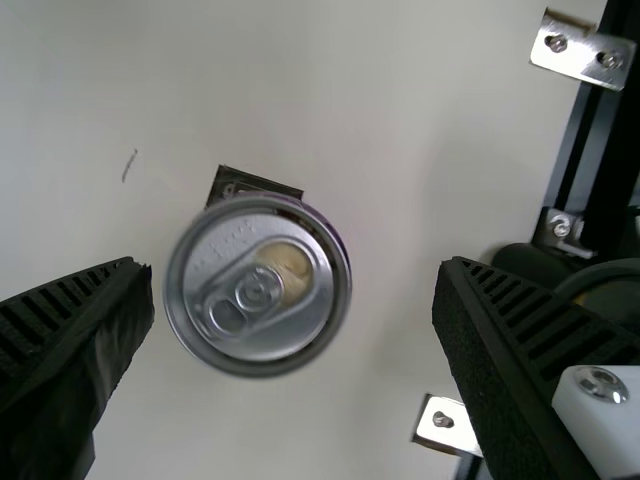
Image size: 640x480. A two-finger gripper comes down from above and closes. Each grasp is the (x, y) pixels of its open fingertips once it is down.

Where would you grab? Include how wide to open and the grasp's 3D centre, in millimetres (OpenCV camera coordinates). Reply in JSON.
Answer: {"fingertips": [[168, 230], [359, 317]], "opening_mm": 77, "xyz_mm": [-20, 15, 144]}

